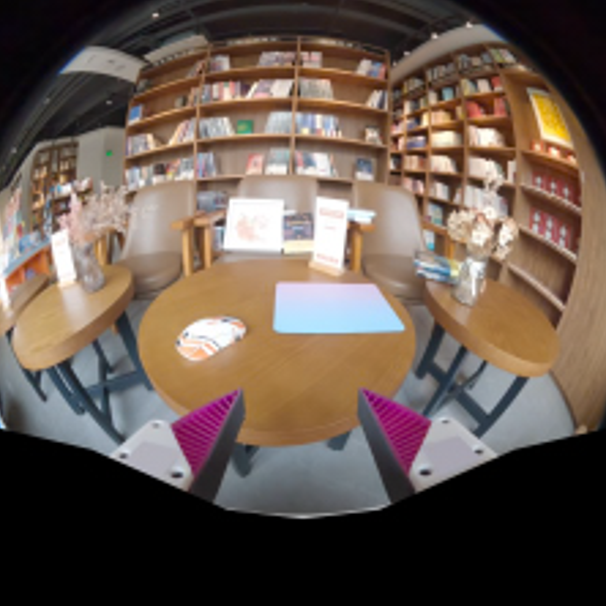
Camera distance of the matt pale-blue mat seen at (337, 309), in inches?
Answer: Around 20 in.
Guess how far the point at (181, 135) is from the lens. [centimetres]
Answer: 153 cm.
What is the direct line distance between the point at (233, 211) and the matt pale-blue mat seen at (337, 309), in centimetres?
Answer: I'd say 89 cm.
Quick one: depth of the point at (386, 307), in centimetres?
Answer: Somewhere near 53 cm.
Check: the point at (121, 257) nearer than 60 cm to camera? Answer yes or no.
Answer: no
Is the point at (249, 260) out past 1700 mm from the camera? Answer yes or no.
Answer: no
